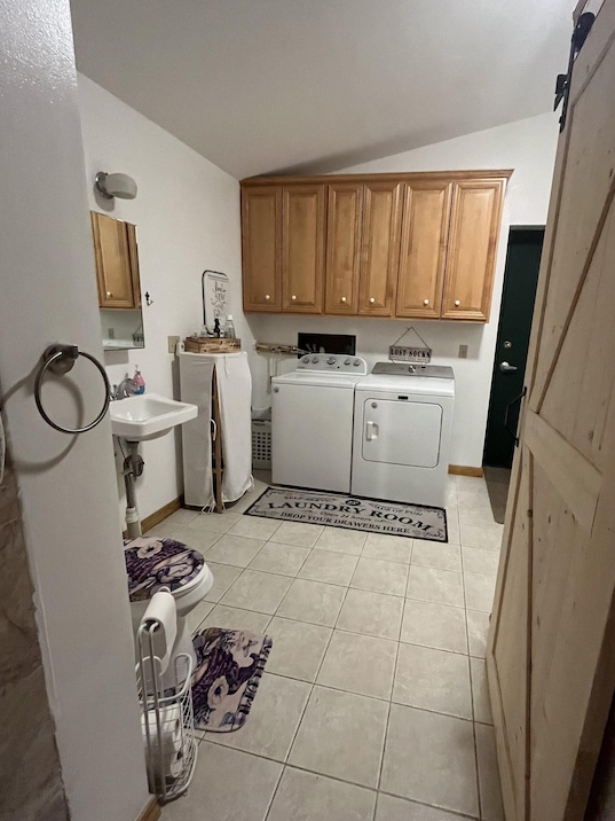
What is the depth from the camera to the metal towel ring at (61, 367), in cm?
66.1
